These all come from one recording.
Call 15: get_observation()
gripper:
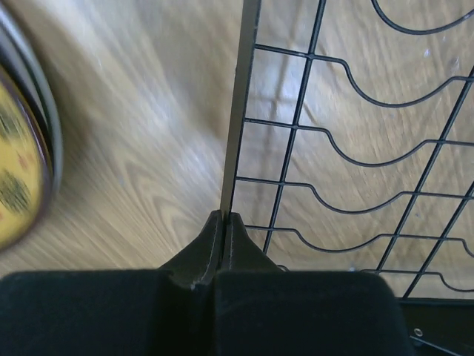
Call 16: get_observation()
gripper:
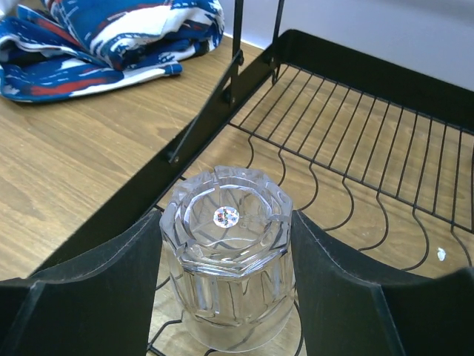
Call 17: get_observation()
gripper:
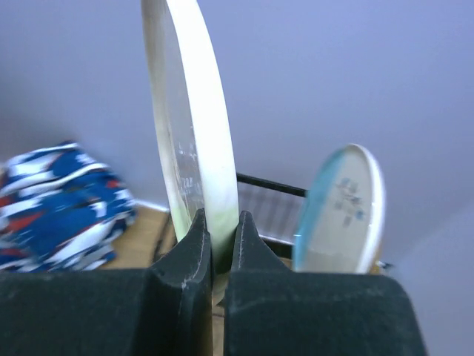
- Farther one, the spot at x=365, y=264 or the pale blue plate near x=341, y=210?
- the pale blue plate near x=341, y=210
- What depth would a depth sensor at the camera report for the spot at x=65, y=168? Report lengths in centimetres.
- 56.3 cm
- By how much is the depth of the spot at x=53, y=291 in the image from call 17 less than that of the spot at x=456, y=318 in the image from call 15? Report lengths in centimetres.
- 22.6 cm
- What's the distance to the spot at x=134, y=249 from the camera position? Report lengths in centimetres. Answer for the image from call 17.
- 61.0 cm
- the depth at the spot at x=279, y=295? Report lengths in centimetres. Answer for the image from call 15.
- 3.2 cm
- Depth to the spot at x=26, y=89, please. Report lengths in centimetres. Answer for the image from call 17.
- 52.9 cm
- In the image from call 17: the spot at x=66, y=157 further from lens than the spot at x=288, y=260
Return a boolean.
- false
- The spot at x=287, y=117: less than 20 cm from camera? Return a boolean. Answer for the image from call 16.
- false
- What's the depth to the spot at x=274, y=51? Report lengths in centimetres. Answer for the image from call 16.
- 35.9 cm
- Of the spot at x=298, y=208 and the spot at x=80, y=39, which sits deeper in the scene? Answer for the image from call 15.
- the spot at x=298, y=208
